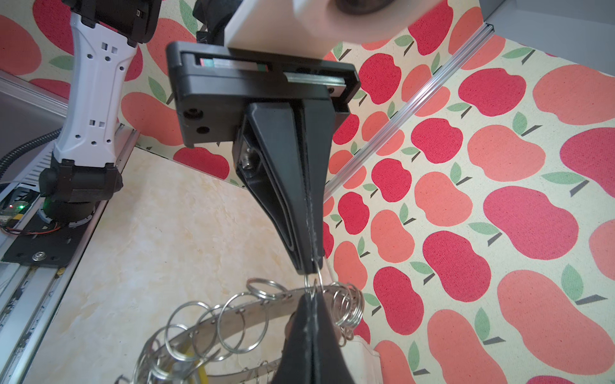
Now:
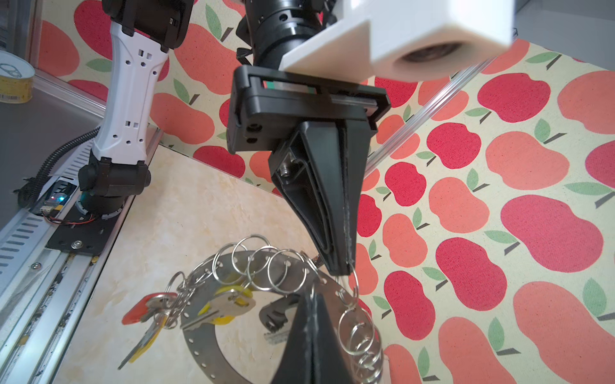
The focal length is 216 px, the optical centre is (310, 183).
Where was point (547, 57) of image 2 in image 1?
[522, 52]
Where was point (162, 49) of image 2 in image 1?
[130, 43]
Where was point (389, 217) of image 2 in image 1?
[376, 214]
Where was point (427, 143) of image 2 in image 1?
[411, 139]
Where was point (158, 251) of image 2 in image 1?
[134, 258]
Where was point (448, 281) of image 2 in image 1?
[435, 275]
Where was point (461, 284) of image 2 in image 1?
[447, 277]
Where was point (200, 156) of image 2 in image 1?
[181, 157]
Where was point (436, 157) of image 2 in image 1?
[421, 153]
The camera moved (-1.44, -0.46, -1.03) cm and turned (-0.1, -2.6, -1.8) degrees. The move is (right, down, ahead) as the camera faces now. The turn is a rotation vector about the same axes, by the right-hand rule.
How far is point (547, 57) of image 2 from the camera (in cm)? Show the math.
Same point in image 1: (522, 52)
Lens distortion: small, but non-square pixels can throw off triangulation
Estimated depth ≈ 64.5 cm
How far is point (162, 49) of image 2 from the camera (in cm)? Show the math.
Same point in image 1: (130, 43)
Lens distortion: small, but non-square pixels can throw off triangulation
Estimated depth ≈ 33.9 cm
